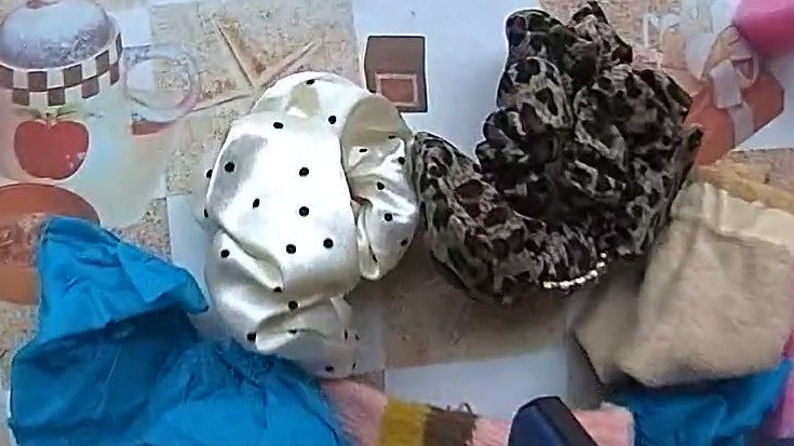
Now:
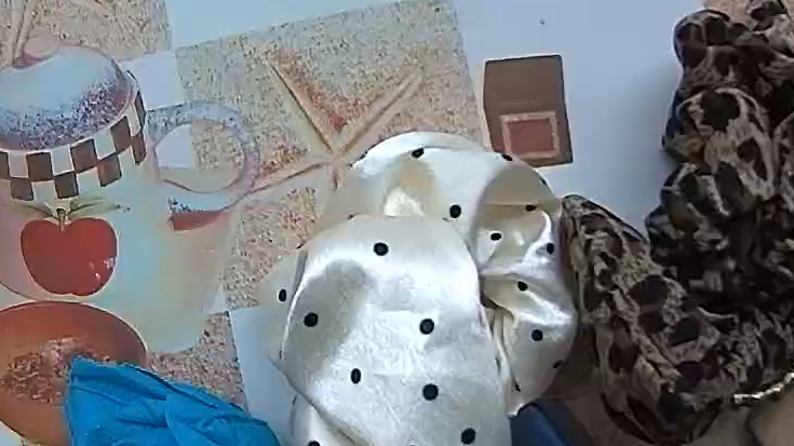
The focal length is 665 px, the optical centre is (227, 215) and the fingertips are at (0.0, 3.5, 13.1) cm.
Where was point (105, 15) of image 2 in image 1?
out of view
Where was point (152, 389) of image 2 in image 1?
[107, 239]
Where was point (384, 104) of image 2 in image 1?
[293, 58]
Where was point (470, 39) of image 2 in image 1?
[359, 19]
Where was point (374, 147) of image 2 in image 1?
[281, 81]
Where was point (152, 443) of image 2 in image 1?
[104, 277]
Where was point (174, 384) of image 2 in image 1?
[122, 241]
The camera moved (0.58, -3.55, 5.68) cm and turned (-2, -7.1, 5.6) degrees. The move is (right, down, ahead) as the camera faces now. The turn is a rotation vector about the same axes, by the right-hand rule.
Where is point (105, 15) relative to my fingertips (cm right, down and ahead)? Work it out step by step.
Match in image 1: out of view, so can't triangulate
Depth ~ 15.5 cm
Right of the camera ~ -3.0 cm
Down from the camera ~ -4.9 cm
Offset = (right, down, depth) - fingertips = (-3.0, -4.9, 15.5) - (0.0, 3.5, 13.1) = (-3.0, -8.4, 2.4) cm
Between the fingers? no
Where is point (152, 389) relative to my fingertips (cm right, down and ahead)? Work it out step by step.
Match in image 1: (107, 239)
Lens distortion: small
With the camera's turn undone = (107, 239) rotated by (2, 7.1, -5.6) degrees = (192, 223)
Shift in y = 223 - 389 = -166 px
Pixels from centre = 223 - 215 = 8 px
Depth = (focal length * move down - pixels from centre * move ahead) / shift = (665 * (-3.55) - 8 * 5.68) / (-166) = (-2360.75 - 45.44) / (-166) = -2406.19 / (-166) = 14.5 cm
Right of the camera = (x - centre x) * depth / focal length = (152 - 227) * 14.5 / 665 = -1.6 cm
Down from the camera = (y - centre y) * depth / focal length = (389 - 215) * 14.5 / 665 = 3.8 cm
Offset = (right, down, depth) - fingertips = (-1.6, 3.8, 14.5) - (0.0, 3.5, 13.1) = (-1.6, 0.3, 1.4) cm
Between the fingers? maybe
